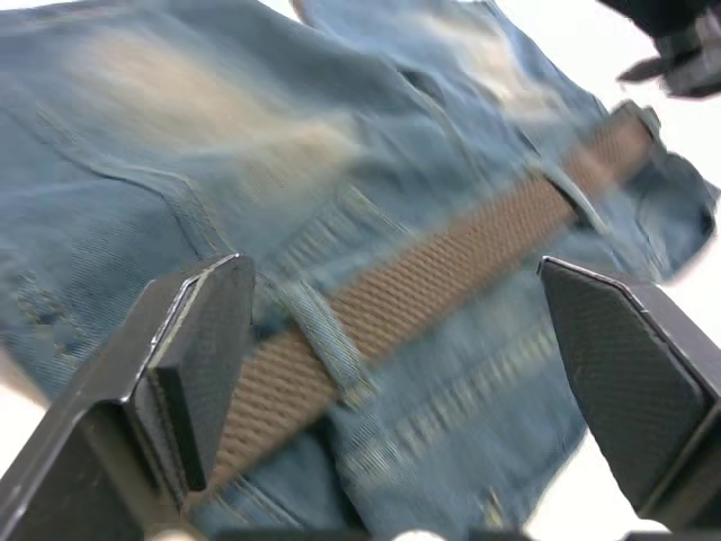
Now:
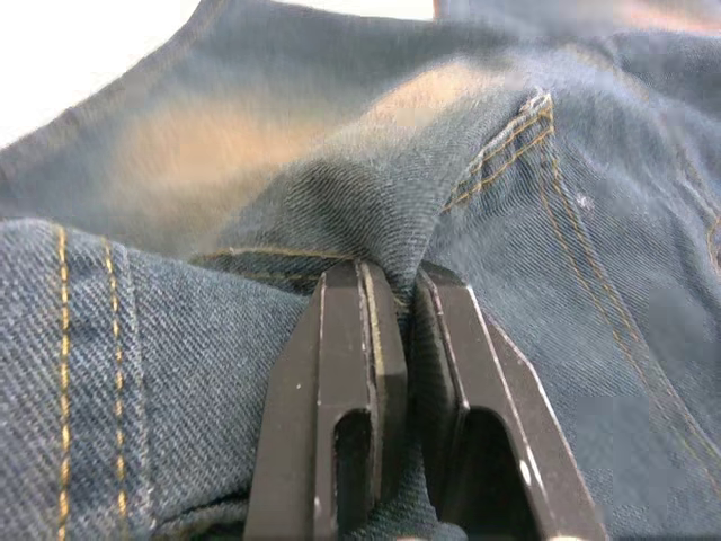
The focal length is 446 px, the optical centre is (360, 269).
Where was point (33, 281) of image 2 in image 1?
out of view
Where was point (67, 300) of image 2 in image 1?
out of view
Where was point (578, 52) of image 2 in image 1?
out of view
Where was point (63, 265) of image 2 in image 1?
out of view
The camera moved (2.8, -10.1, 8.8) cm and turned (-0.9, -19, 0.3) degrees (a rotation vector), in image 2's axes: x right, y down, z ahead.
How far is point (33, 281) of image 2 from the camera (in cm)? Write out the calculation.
Match in image 1: out of view, so can't triangulate
Depth by eye ≈ 6.5 cm
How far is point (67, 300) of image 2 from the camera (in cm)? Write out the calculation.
Match in image 1: out of view, so can't triangulate
Depth by eye ≈ 6.8 cm
